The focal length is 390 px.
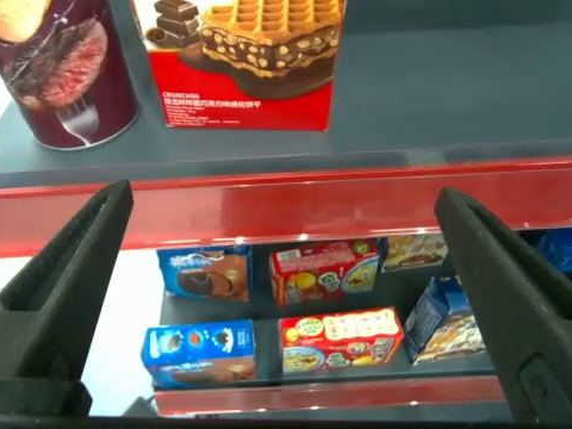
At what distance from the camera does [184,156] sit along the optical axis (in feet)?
0.69

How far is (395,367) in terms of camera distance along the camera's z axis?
1.776 ft

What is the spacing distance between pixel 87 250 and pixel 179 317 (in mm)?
522

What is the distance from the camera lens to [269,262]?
55.7cm

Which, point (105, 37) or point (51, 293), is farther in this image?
point (105, 37)

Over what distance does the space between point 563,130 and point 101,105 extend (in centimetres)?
25.4

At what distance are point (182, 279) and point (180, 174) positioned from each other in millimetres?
397

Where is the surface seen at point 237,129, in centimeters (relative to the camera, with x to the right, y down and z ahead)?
(-2.8, -5.0, 22.7)

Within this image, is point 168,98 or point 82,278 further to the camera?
point 168,98

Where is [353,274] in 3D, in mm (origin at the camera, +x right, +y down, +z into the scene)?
(95, 86, 568)

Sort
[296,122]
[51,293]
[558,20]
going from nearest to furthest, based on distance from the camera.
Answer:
[51,293] → [296,122] → [558,20]

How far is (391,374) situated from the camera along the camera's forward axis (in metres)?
0.54

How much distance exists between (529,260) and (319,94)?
5.59 inches

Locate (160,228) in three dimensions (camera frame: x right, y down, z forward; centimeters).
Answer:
(-7.1, 0.8, 21.6)

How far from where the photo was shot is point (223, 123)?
0.733ft

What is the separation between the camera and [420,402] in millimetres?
563

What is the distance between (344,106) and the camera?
243 millimetres

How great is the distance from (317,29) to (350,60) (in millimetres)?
101

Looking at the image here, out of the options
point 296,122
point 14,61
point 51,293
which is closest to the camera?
point 51,293

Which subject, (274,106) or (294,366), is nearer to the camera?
(274,106)

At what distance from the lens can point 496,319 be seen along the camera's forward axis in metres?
0.10

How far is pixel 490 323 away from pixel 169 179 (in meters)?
0.16

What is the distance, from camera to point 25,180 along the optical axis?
0.667ft
